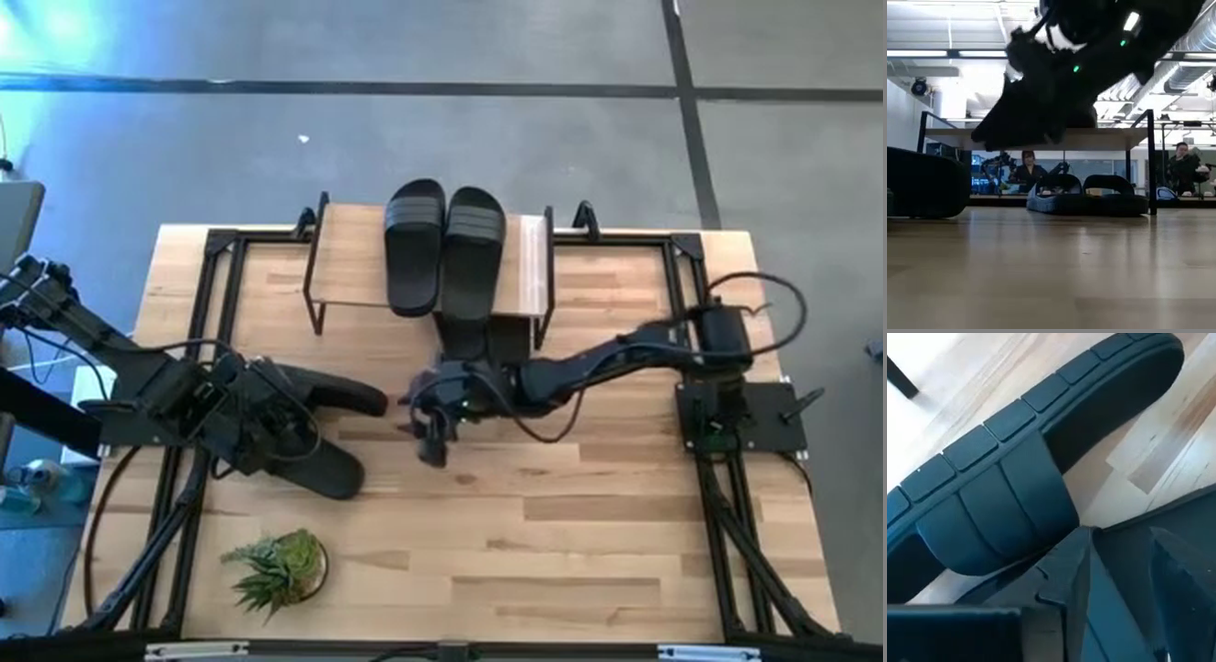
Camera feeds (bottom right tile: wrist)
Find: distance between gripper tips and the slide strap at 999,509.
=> 7.2 cm.
